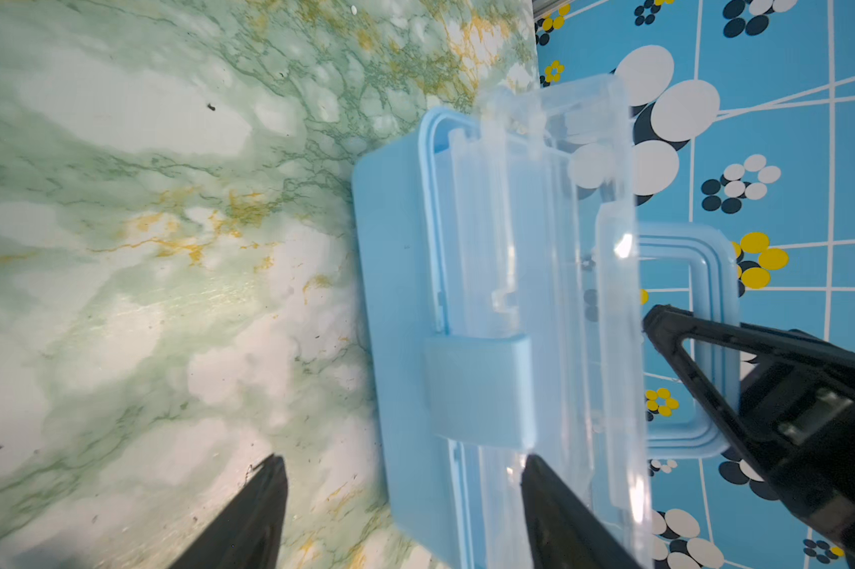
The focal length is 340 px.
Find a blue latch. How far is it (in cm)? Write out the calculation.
Location: (479, 390)
Edge pixels: (481, 338), (481, 445)
Apparent size = 445 − 338 = 107 px
Actual size ≈ 5.0 cm
Distance from the camera = focal length × actual size / apparent size = 340 × 5.0 / 107 = 15.9 cm
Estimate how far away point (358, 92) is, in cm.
24.8
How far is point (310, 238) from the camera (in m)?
0.212
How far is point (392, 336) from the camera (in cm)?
20.7
